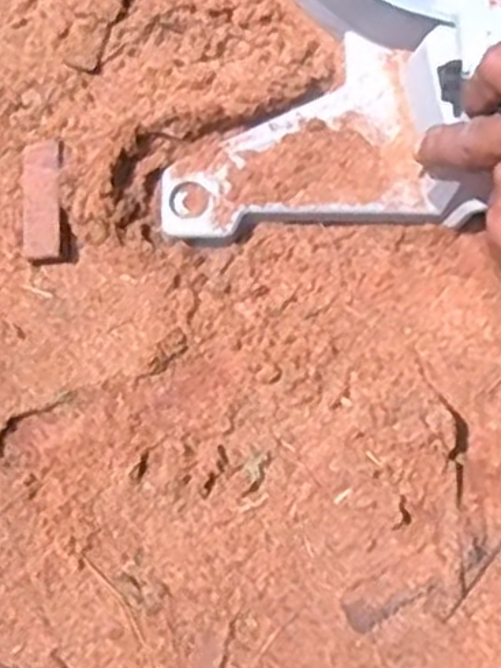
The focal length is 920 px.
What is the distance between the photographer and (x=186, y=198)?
0.500m

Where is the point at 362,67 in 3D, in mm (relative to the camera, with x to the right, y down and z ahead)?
(64, -152, 515)

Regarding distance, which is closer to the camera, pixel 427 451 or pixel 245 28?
pixel 427 451

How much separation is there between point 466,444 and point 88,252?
0.744 feet

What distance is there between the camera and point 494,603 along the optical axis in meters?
0.487

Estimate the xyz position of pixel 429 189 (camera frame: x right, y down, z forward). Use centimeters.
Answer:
(9.6, -7.8, 49.3)

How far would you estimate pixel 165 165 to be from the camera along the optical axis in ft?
1.661

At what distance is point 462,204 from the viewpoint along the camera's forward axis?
1.615 ft

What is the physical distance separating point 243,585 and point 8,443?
141 millimetres

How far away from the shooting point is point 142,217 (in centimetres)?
50.8

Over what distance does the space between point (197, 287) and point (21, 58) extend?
17.0 centimetres

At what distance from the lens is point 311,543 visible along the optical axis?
0.483m

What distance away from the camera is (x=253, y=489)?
48.4 cm

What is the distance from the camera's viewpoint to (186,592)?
0.477 meters

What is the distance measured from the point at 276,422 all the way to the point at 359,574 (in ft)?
0.285

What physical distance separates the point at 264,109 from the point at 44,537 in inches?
10.01

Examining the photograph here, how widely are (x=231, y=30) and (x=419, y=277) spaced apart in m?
0.178

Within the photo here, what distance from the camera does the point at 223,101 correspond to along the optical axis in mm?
496

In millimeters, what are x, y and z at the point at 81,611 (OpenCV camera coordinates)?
(-85, 138, 474)

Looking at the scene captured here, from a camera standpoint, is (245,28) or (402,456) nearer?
(402,456)
